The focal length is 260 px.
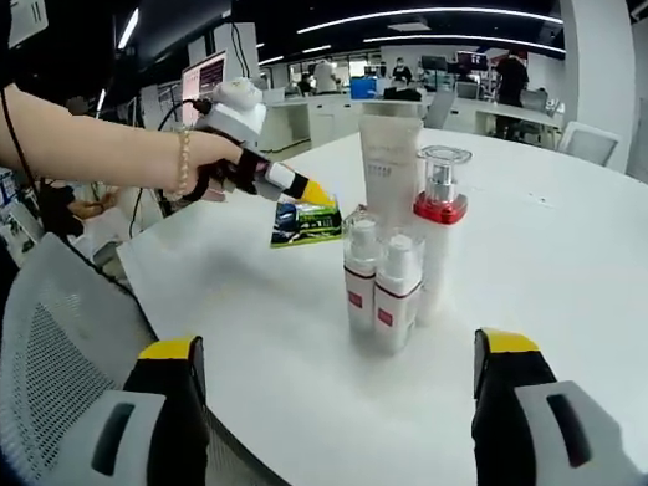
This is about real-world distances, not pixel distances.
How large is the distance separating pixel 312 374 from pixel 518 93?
430.0 centimetres

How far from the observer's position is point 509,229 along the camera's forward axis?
1.148 ft

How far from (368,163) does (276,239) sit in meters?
0.231

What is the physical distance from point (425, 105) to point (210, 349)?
2.626 m

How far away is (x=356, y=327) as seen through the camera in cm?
24.9

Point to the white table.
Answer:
(566, 295)

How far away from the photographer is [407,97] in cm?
227.3

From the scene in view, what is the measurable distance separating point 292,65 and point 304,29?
0.878 metres

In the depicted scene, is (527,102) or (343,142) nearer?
(343,142)

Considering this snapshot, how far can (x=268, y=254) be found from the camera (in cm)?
38.4

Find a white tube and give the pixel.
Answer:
[388,173]

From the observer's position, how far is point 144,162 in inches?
7.49

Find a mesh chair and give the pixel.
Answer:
(55, 372)

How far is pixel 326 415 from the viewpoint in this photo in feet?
0.600

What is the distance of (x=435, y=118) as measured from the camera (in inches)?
71.66

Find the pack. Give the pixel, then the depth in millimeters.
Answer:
(305, 223), 440 millimeters

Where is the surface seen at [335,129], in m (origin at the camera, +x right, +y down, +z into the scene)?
(0.118, -1.287, 2.802)

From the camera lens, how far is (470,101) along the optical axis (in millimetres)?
2336

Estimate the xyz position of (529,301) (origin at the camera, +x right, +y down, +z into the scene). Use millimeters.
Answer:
(236, 74, 232)

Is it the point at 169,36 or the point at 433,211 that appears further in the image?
the point at 169,36

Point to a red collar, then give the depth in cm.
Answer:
(440, 208), 17.7 cm

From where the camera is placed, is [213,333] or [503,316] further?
[213,333]
